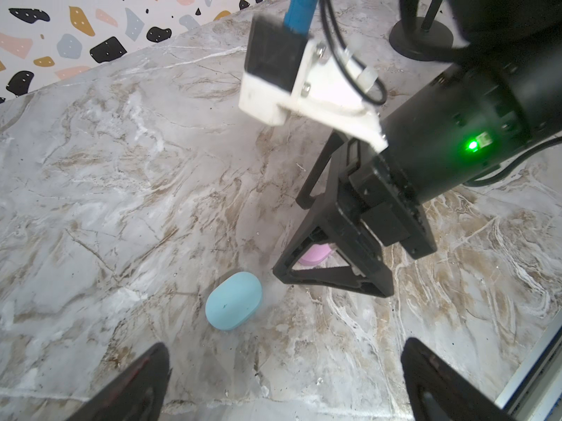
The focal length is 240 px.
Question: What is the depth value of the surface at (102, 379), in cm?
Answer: Depth: 22.2 cm.

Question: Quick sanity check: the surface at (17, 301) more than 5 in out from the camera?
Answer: Yes

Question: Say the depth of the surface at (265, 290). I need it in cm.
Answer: Somewhere near 25.8 cm.

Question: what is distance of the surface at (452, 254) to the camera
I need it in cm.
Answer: It's about 27.3 cm away.

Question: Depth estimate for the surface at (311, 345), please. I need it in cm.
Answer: Roughly 23.2 cm.

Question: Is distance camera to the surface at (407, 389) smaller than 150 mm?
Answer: Yes

